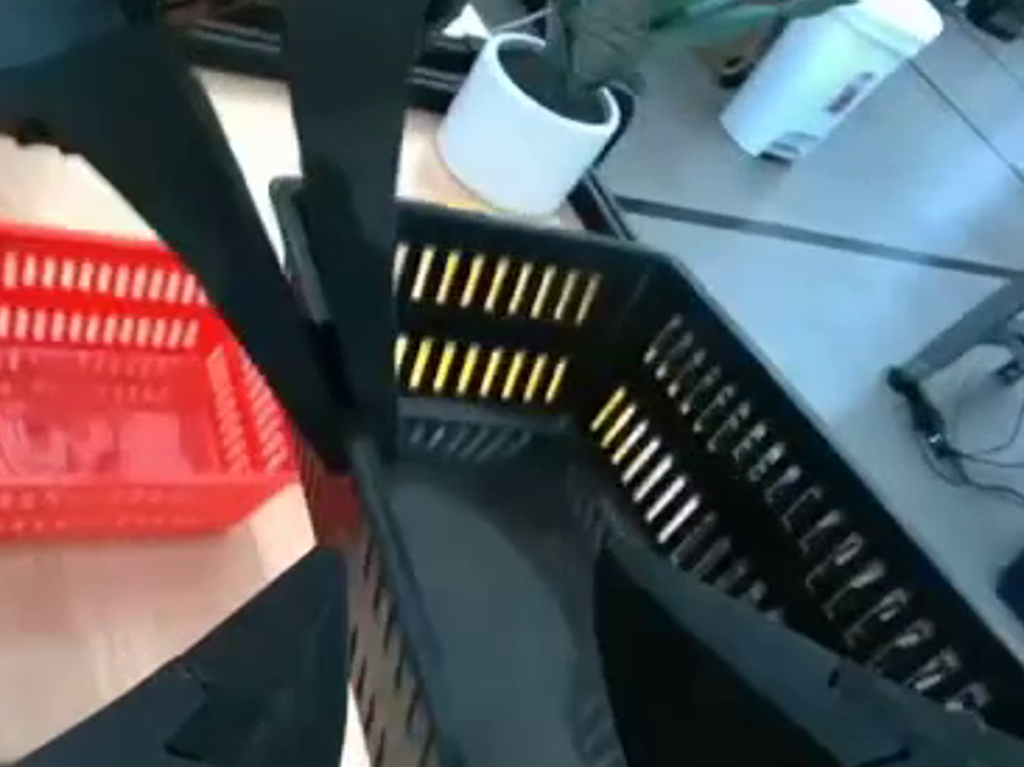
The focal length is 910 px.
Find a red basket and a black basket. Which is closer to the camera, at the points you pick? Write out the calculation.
Red basket: at (60, 415), depth: about 35.5 cm
Black basket: at (600, 418), depth: about 22.3 cm
Comparison: 22.3 < 35.5
Closer: black basket
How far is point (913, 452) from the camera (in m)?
2.276
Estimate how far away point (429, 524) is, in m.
0.182
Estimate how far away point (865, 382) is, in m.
2.398
